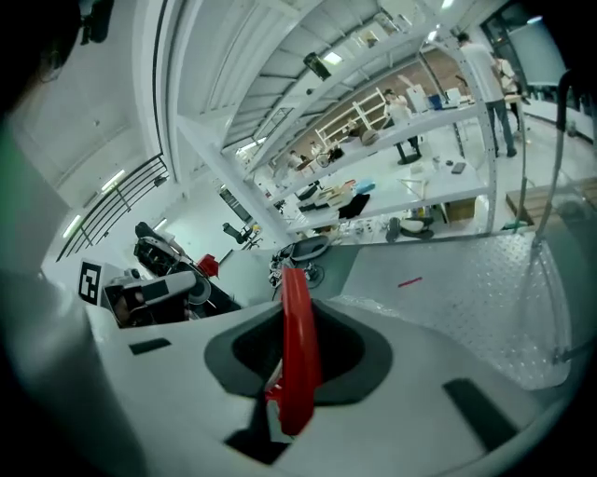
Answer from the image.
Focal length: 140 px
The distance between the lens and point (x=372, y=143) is 0.65 m.
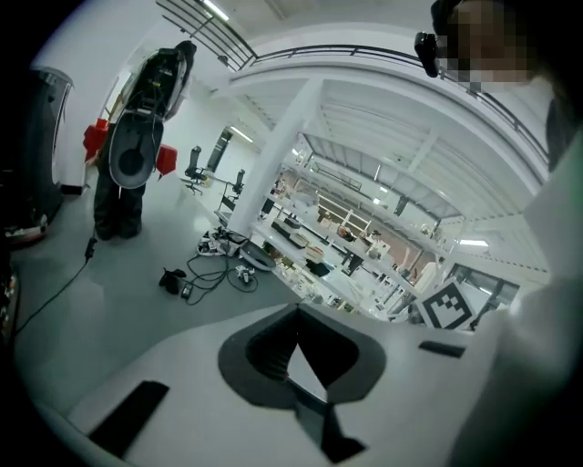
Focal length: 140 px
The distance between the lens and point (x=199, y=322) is 0.64 m.
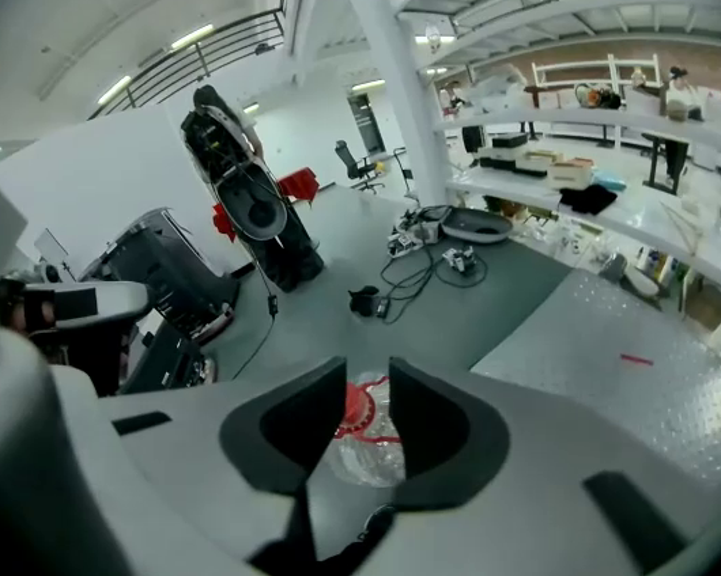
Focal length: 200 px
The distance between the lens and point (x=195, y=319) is 1.40 m.
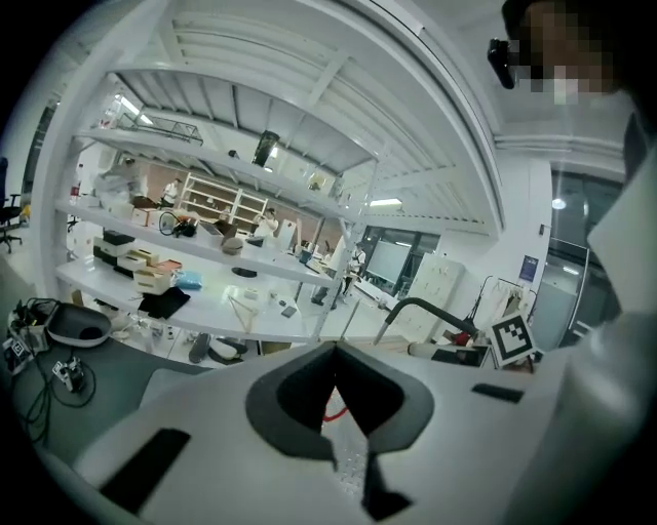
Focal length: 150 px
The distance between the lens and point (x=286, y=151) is 1.09 m.
